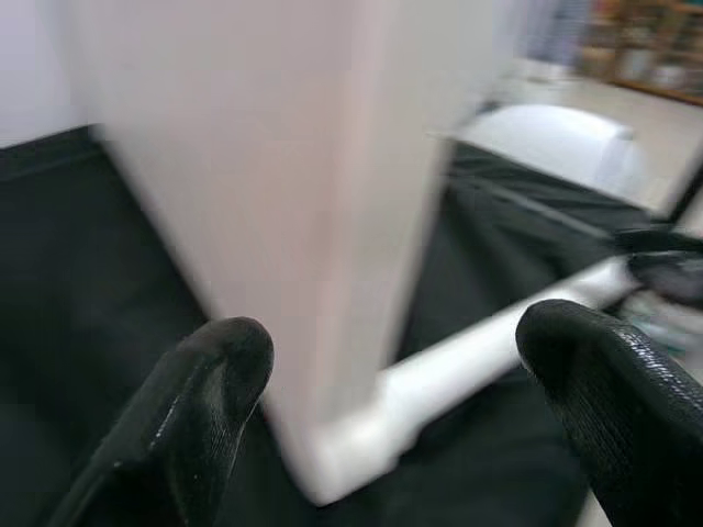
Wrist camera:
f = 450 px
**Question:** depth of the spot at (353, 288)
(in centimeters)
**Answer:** Maybe 17.0 centimeters.

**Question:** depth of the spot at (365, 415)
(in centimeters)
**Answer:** Maybe 22.8 centimeters.

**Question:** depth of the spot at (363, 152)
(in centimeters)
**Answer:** Maybe 13.6 centimeters.

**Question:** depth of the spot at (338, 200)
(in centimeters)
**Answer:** Maybe 14.6 centimeters.

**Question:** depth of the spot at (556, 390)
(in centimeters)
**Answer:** Maybe 8.9 centimeters.

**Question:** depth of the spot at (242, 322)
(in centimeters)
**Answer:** Maybe 9.5 centimeters.

